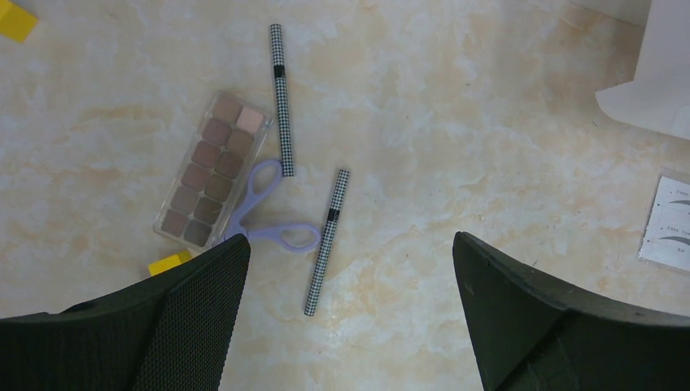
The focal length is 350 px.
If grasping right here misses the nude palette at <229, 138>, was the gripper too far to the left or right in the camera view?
right
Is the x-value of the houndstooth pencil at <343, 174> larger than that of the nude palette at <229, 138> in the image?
yes
